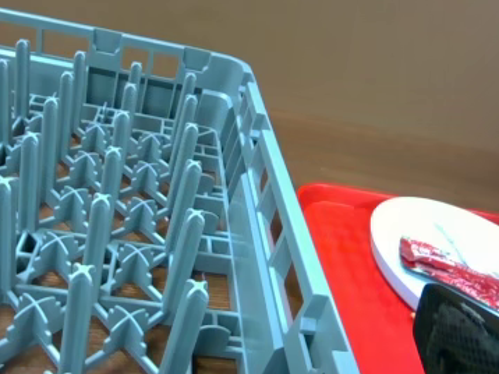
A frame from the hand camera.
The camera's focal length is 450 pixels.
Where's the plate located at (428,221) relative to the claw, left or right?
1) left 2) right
2
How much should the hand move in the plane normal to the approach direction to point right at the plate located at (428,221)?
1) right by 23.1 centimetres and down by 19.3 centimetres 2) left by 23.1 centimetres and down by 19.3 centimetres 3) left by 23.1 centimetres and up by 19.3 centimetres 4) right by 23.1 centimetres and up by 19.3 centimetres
1
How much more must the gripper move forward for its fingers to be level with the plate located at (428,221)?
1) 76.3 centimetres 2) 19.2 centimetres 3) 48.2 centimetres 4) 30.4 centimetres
4
